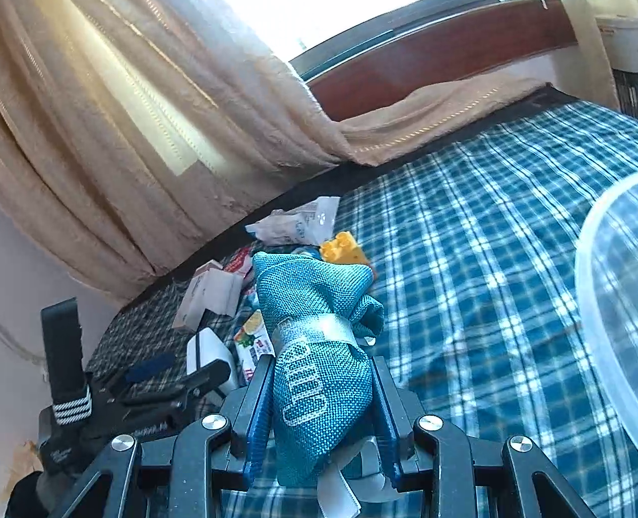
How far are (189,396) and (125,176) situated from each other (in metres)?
0.52

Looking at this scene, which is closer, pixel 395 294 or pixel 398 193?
pixel 395 294

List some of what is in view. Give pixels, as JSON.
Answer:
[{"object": "teal mesh pouch", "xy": [320, 344]}]

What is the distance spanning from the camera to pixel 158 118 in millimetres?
499

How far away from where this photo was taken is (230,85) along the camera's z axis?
0.37m

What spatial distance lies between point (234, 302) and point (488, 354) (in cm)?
28.4

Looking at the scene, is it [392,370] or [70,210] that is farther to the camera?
[70,210]

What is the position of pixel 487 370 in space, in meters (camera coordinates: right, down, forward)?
(0.095, 0.061, 0.148)

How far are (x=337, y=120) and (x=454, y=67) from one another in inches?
9.12

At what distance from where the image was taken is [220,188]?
579mm

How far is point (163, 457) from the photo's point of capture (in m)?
0.06

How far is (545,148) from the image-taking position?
0.847 feet

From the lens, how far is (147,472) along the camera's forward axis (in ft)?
0.19

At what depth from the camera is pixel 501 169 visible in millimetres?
278

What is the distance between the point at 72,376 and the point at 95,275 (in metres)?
0.68

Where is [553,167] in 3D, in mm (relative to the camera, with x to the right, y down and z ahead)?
(229, -95, 231)

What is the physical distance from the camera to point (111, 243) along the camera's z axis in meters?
0.61

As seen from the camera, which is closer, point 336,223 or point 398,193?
point 398,193
